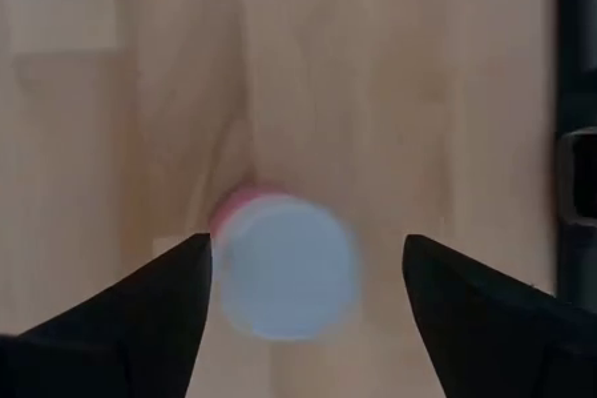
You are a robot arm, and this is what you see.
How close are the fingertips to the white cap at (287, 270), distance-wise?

That's about 9 mm.

